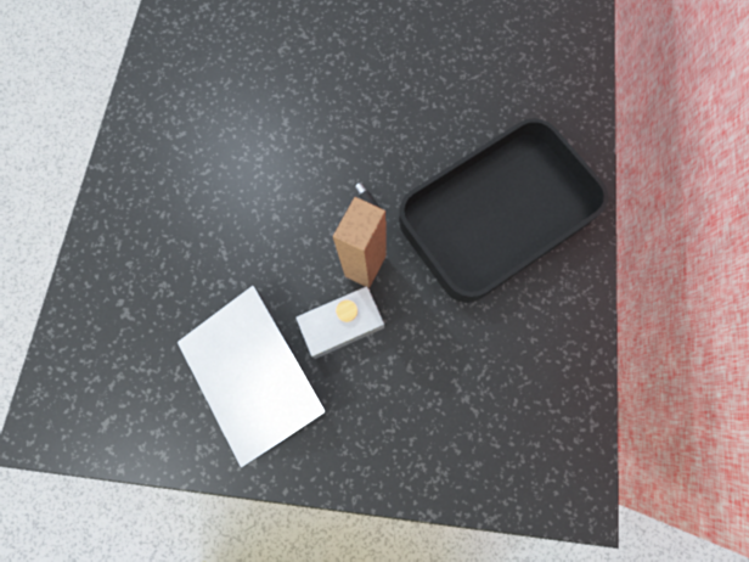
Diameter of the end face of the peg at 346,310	23 mm
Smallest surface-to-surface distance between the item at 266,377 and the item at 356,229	93 mm
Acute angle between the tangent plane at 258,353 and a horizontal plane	19 degrees
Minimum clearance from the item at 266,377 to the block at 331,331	16 mm
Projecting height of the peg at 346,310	7 mm
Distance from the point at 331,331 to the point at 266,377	82 mm
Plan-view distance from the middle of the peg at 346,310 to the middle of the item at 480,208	219 mm
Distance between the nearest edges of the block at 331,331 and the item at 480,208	74 mm
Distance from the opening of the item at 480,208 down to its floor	27 mm
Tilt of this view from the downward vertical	15 degrees
